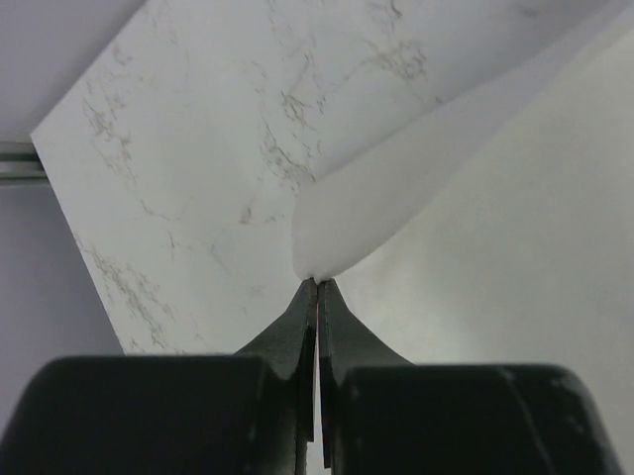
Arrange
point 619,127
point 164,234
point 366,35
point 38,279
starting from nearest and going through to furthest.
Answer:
point 619,127, point 366,35, point 164,234, point 38,279

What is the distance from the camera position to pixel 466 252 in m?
0.194

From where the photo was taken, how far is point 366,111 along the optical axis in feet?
0.669

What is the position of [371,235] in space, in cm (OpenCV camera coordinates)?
(2.8, -0.2, 21.9)

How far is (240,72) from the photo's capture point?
23.4 centimetres

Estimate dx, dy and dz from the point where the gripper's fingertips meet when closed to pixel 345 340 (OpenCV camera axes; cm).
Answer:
(0.7, 0.4, -6.1)

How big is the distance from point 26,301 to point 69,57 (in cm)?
20.6

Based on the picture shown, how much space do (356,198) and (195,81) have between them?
0.132 meters

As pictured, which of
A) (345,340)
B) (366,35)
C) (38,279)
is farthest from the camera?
(38,279)

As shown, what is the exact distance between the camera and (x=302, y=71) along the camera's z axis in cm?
21.6

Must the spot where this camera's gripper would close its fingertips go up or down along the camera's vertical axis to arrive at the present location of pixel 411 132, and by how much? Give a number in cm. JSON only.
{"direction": "up", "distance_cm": 7.3}

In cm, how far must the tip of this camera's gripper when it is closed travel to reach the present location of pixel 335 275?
8.1

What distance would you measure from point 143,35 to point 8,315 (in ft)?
0.823

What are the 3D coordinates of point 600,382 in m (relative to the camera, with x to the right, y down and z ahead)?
(0.129, 0.066, 0.178)

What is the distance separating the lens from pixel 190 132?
0.258m

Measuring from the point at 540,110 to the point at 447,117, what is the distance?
4.0 centimetres

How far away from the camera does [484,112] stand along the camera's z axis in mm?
181

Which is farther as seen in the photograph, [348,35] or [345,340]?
[348,35]

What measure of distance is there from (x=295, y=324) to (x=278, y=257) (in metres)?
0.147

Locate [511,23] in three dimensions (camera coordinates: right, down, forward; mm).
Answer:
(83, -95, 169)

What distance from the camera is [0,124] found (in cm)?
31.7

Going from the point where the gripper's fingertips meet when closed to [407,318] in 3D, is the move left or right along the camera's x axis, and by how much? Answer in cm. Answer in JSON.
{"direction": "right", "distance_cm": 4.8}

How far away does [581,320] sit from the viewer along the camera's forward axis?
0.581ft

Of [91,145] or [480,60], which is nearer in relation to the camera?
[480,60]

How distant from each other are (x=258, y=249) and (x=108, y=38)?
19.1cm

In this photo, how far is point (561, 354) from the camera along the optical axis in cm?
18.3
